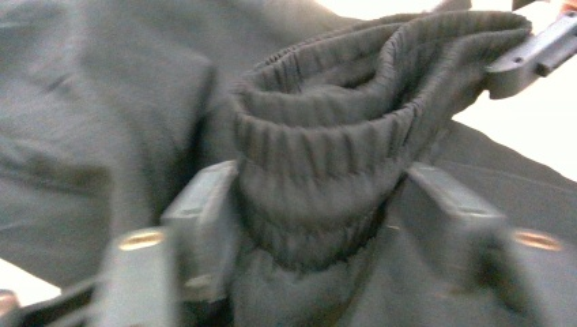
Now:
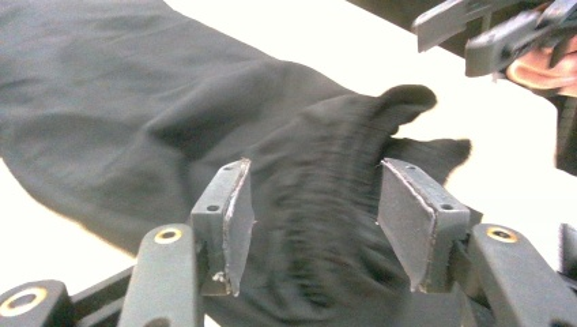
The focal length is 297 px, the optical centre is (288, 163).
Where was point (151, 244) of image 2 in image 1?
on the gripper
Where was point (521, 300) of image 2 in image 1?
on the gripper
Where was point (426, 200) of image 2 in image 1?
on the gripper
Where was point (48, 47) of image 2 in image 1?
out of view
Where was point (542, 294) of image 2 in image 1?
on the gripper
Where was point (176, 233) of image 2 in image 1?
on the gripper
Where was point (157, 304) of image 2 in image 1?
on the gripper
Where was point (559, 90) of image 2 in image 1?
out of view
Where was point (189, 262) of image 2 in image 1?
on the gripper
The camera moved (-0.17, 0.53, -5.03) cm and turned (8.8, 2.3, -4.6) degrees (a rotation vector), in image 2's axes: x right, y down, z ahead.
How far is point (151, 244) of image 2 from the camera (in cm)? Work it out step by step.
In image 1: it moves with the camera, so can't triangulate
Depth: about 6.5 cm
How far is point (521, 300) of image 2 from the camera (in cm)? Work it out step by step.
In image 1: it moves with the camera, so can't triangulate
Depth: about 4.6 cm
